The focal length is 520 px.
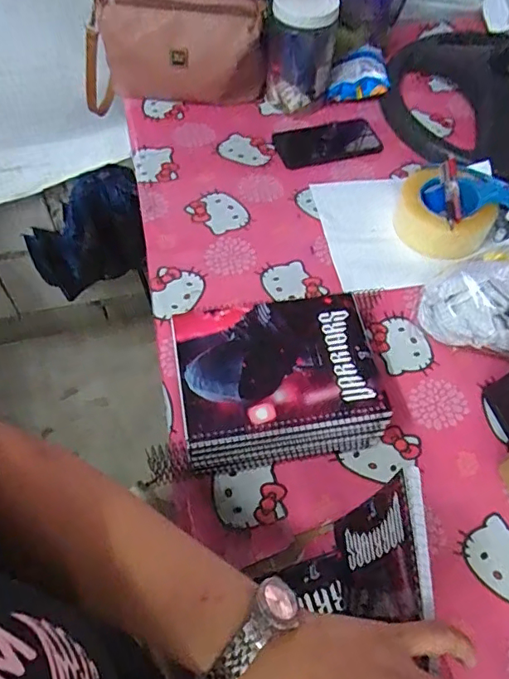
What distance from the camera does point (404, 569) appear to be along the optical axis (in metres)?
0.346

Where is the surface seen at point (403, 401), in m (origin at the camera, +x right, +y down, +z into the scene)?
(0.169, 0.071, 0.584)

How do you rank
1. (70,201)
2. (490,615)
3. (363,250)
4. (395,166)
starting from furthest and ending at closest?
(70,201), (395,166), (363,250), (490,615)

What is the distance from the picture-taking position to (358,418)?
500mm

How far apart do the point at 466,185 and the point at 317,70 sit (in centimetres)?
32.5

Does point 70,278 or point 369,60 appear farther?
point 70,278

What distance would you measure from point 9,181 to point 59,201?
0.106 m

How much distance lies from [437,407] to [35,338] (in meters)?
1.188

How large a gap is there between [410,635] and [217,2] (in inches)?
32.88

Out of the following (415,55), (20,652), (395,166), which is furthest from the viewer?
(415,55)

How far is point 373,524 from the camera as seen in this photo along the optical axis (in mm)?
400

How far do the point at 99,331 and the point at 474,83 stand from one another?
1088 mm

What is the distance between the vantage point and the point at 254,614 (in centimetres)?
27.8

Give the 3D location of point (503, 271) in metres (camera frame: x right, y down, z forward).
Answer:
(0.270, -0.073, 0.559)

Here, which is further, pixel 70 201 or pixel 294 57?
pixel 70 201

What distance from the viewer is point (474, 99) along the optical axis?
2.932 ft

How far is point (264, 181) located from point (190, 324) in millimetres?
334

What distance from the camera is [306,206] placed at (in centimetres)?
76.3

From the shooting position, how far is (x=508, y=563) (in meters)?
0.491

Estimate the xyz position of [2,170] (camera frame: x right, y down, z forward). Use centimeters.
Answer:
(-48.8, -32.7, 103.6)

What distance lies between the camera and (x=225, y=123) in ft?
2.786

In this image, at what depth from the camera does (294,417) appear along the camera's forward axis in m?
0.494
